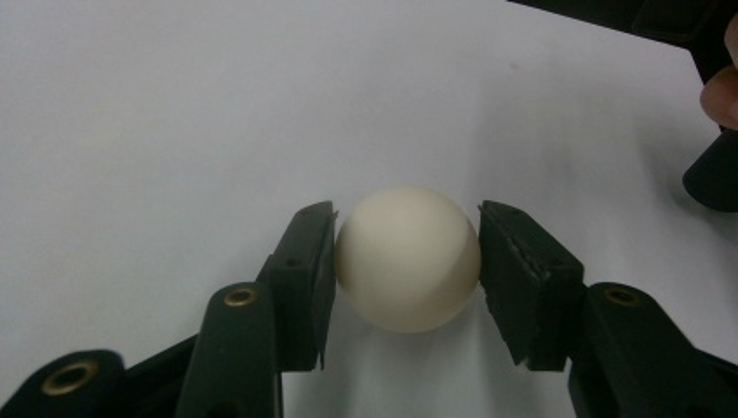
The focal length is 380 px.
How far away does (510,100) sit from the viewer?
198 millimetres

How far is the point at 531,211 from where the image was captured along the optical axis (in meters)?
0.152

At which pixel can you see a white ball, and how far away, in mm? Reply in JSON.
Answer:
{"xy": [406, 258], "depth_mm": 79}

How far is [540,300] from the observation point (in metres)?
0.068

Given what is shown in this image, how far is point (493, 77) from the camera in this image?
0.209 metres

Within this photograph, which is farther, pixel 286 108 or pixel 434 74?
pixel 434 74

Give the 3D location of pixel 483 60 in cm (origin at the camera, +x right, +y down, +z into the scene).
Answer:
(6.6, -8.7, 21.9)

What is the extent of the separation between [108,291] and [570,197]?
0.172 meters

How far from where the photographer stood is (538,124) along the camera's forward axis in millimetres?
188

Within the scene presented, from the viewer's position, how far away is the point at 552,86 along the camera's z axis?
0.212 m

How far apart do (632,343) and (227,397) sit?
57 mm

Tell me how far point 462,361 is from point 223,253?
82 mm

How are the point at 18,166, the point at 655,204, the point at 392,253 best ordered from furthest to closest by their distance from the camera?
the point at 655,204
the point at 18,166
the point at 392,253

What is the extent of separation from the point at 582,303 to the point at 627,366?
0.018 m

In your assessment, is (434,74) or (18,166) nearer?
(18,166)

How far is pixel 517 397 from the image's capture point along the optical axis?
0.354 ft

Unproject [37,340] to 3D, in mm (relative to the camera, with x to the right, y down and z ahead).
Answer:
(-90, 35, 101)

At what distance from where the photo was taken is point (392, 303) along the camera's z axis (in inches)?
3.29
